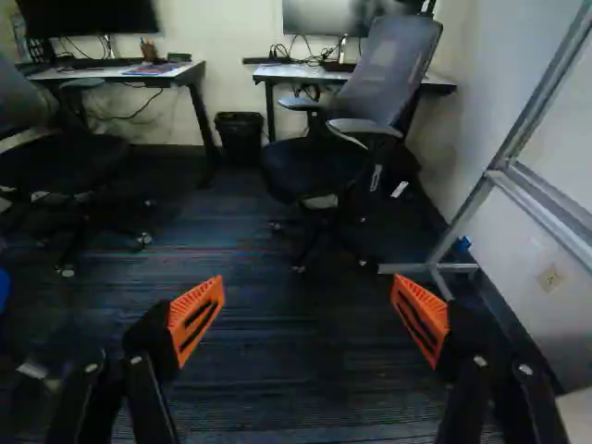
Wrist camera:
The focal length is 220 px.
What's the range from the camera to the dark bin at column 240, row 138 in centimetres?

181.5 centimeters from the camera.

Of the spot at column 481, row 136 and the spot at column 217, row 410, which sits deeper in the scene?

My answer is the spot at column 481, row 136.

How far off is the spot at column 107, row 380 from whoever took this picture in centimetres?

Approximately 9.8 centimeters.

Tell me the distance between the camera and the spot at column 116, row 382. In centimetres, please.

9.9 centimeters.

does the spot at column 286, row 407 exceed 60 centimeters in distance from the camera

Yes.

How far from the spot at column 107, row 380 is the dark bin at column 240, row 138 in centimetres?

approx 195.5 centimeters

